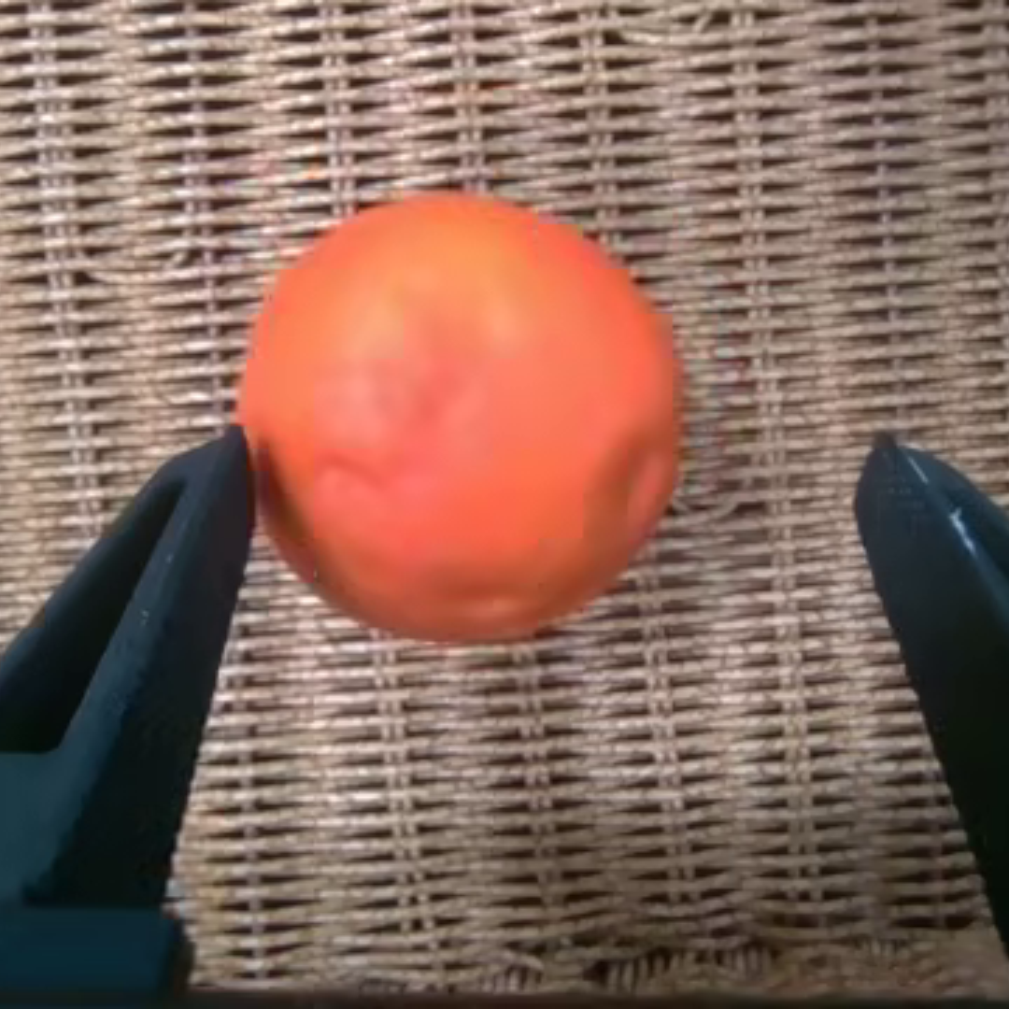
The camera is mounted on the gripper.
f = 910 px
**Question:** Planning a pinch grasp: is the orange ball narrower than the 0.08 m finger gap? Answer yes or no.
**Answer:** Yes

